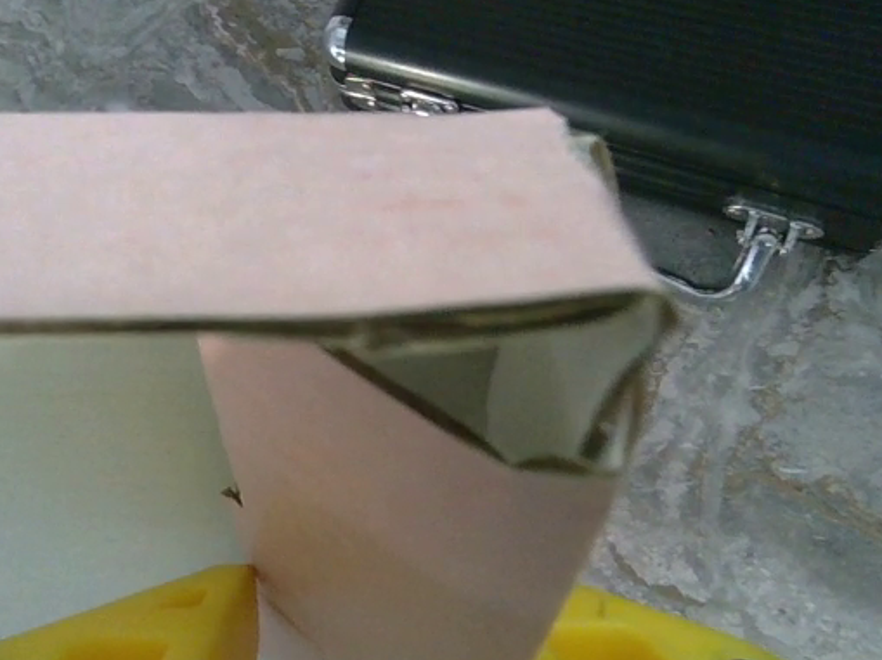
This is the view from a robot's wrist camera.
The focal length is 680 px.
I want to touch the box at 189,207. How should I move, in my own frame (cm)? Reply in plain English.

1.5 centimetres left, 5.7 centimetres up and 1.3 centimetres back, relative to the hand.

